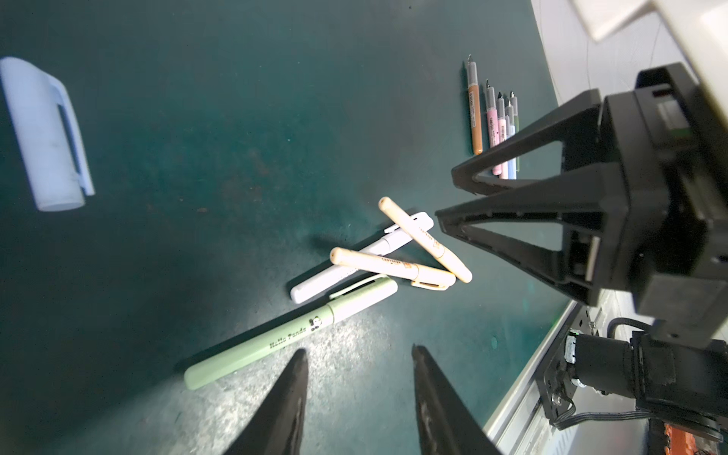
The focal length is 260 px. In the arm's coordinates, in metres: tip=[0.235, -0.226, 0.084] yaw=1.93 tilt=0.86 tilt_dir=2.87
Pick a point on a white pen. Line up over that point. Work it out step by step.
White pen: pixel (395, 239)
Where the gripper would land: (290, 332)
Error right in the image ~ 0.082 m
Error up in the image ~ 0.056 m
Image right, in the arm's axes = (cos(yaw), sin(yaw)) = (cos(1.93), sin(1.93)) = (-0.352, 0.936)
Image up, in the arm's axes = (-sin(yaw), cos(yaw)) = (-0.936, -0.352)
Move = error right * image right + error up * image up = 0.082 * (-0.352, 0.936) + 0.056 * (-0.936, -0.352) = (-0.081, 0.057) m
Target = tip + move = (0.235, -0.226) + (-0.081, 0.057) = (0.154, -0.169) m
Distance to move = sqrt((-0.081)**2 + 0.057**2) = 0.099 m
Lined up already (within 0.02 m)? 0.099 >= 0.02, so no
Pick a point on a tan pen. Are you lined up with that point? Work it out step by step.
Tan pen: pixel (398, 215)
Where the gripper would land: (290, 332)
Error right in the image ~ 0.071 m
Error up in the image ~ 0.069 m
Image right, in the arm's axes = (cos(yaw), sin(yaw)) = (cos(1.93), sin(1.93)) = (-0.352, 0.936)
Image up, in the arm's axes = (-sin(yaw), cos(yaw)) = (-0.936, -0.352)
Move = error right * image right + error up * image up = 0.071 * (-0.352, 0.936) + 0.069 * (-0.936, -0.352) = (-0.090, 0.042) m
Target = tip + move = (0.235, -0.226) + (-0.090, 0.042) = (0.145, -0.184) m
Distance to move = sqrt((-0.090)**2 + 0.042**2) = 0.099 m
Lined up (within 0.02 m)? 0.099 >= 0.02, so no
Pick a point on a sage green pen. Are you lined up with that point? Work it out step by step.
Sage green pen: pixel (372, 289)
Where the gripper would land: (290, 332)
Error right in the image ~ 0.060 m
Error up in the image ~ 0.020 m
Image right, in the arm's axes = (cos(yaw), sin(yaw)) = (cos(1.93), sin(1.93)) = (-0.352, 0.936)
Image up, in the arm's axes = (-sin(yaw), cos(yaw)) = (-0.936, -0.352)
Move = error right * image right + error up * image up = 0.060 * (-0.352, 0.936) + 0.020 * (-0.936, -0.352) = (-0.040, 0.049) m
Target = tip + move = (0.235, -0.226) + (-0.040, 0.049) = (0.195, -0.177) m
Distance to move = sqrt((-0.040)**2 + 0.049**2) = 0.063 m
Lined up (within 0.02 m)? 0.063 >= 0.02, so no
